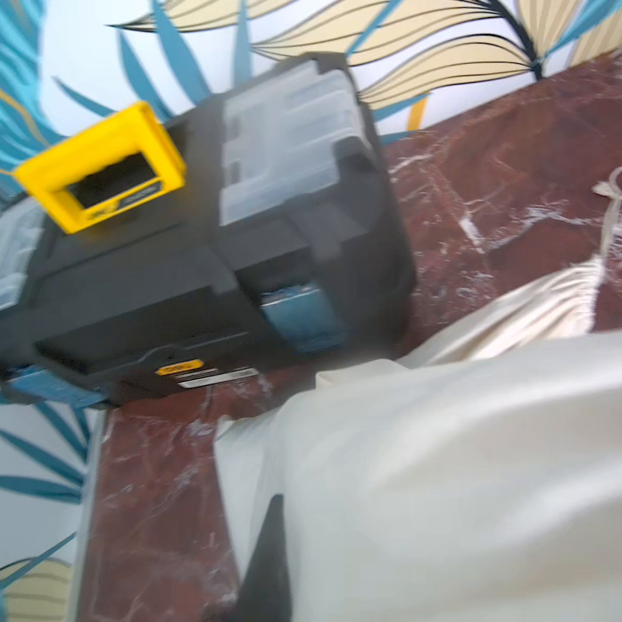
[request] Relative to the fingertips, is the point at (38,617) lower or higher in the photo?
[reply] lower
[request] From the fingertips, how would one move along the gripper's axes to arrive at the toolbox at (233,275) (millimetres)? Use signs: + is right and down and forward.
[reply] (-38, -5, +148)
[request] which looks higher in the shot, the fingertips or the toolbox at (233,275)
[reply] the toolbox at (233,275)
